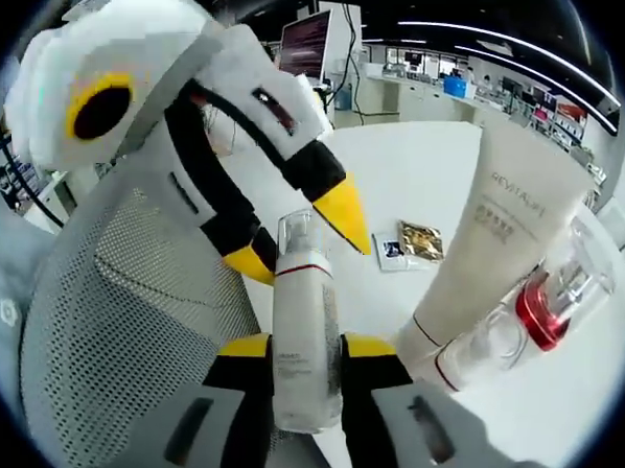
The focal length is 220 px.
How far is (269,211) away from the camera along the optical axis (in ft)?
1.05

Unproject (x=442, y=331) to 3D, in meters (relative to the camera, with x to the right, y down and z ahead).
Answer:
(0.090, 0.067, 0.122)

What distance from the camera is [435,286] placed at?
12.8 centimetres

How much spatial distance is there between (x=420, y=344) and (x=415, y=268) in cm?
9.5

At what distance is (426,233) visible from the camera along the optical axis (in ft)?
0.88

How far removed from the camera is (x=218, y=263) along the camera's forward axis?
0.25 metres

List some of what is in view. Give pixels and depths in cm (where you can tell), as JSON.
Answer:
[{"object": "white pump bottle", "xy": [304, 337], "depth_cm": 9.1}, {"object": "small card", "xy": [388, 252], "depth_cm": 24.9}, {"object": "monitor", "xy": [304, 45]}]

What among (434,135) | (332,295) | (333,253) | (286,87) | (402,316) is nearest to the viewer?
(286,87)

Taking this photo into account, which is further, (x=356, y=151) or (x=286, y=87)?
(x=356, y=151)

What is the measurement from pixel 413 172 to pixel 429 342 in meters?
0.34

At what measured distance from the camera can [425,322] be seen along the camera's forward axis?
0.14 meters

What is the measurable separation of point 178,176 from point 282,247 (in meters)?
0.07

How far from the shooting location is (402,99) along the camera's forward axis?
2.36m

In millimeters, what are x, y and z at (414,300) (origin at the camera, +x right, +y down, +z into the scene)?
(106, 68, 204)

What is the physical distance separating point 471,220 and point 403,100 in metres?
3.09

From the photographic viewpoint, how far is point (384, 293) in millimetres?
214

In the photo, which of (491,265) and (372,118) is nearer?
(491,265)

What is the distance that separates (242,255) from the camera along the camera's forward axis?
116 millimetres
